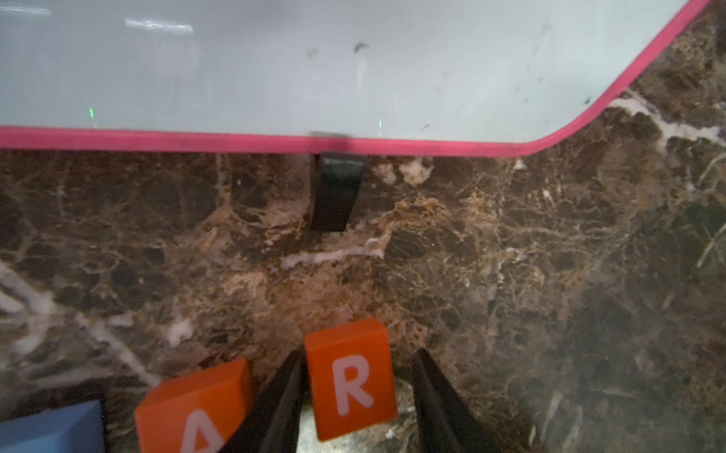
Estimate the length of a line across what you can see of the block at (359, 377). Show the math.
Physical span ~ 2.9 cm
Edge pixels: (311, 384), (392, 373)
Span in pixels = sqrt((392 - 311)**2 + (384 - 373)**2) = 82 px
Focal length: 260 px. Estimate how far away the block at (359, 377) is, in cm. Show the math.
Depth = focal length * physical span / span in pixels = 260 * 2.9 / 82 = 9.2 cm
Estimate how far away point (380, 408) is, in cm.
9.1
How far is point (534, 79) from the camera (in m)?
0.082
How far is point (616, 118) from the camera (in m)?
0.149
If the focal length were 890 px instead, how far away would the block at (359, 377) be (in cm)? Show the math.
Depth = focal length * physical span / span in pixels = 890 * 2.9 / 82 = 31.5 cm
